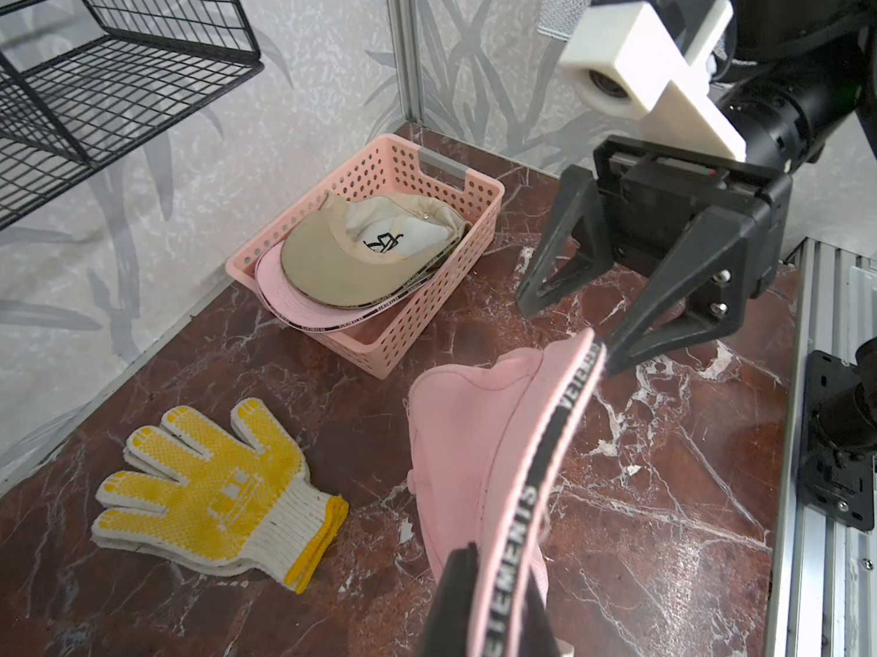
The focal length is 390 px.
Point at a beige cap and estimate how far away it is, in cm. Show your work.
Position in the image: (347, 274)
Endpoints: (282, 250), (451, 251)
Size in the image = √((451 − 282)² + (251 − 250)²) = 169 px
Physical size ≈ 18.4 cm
Distance = focal length × physical size / size in the image = 390 × 18.4 / 169 = 42.5 cm
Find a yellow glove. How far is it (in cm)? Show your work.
Position in the image: (227, 510)
Endpoints: (125, 458), (345, 515)
Size in the image = √((345 − 125)² + (515 − 458)²) = 227 px
Physical size ≈ 23.4 cm
Distance = focal length × physical size / size in the image = 390 × 23.4 / 227 = 40.2 cm
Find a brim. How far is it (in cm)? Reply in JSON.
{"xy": [541, 428], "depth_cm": 7.4}
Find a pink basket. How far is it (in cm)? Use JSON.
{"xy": [382, 170], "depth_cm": 59.9}
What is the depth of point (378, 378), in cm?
46.6
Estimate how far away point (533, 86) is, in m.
0.657
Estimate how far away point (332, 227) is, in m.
0.485
